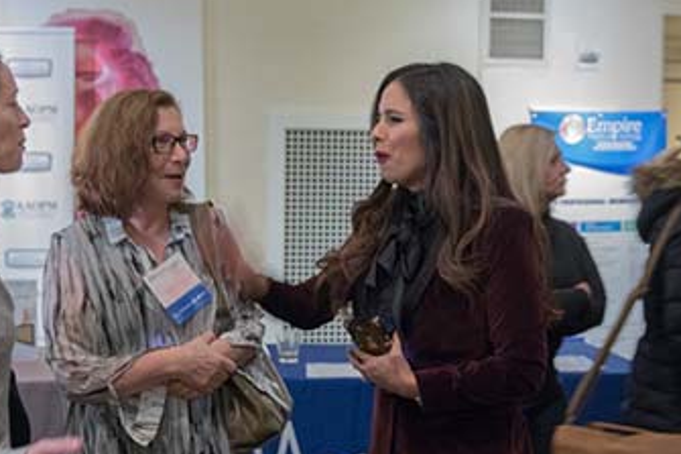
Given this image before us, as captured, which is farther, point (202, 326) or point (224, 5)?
point (224, 5)

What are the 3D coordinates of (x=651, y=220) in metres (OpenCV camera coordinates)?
(0.68, -0.01, 2.05)

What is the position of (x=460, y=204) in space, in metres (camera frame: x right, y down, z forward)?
(0.21, -0.04, 1.67)

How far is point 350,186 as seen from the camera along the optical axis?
4815 mm

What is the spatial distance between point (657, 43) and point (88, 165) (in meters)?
4.20

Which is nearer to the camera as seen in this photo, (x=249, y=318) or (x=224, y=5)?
(x=249, y=318)

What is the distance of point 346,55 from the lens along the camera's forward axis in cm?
475

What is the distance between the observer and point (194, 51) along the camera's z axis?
462 cm

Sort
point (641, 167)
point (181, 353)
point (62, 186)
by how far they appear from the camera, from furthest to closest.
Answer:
point (62, 186), point (641, 167), point (181, 353)

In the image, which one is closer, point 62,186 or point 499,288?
point 499,288

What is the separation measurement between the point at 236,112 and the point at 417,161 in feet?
10.1

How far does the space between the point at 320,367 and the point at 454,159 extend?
148 centimetres

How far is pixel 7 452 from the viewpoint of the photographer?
1.14m

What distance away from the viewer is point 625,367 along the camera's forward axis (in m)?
3.02

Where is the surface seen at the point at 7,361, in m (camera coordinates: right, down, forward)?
(-0.48, 0.19, 1.34)

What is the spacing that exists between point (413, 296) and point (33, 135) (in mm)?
3284

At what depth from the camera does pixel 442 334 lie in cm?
169

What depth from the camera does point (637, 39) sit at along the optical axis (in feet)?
16.9

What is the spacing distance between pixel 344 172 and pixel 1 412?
139 inches

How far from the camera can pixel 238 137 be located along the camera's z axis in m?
4.72

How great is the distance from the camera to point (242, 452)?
175 centimetres

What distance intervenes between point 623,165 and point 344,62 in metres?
1.60

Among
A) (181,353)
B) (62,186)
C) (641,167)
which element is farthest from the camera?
(62,186)
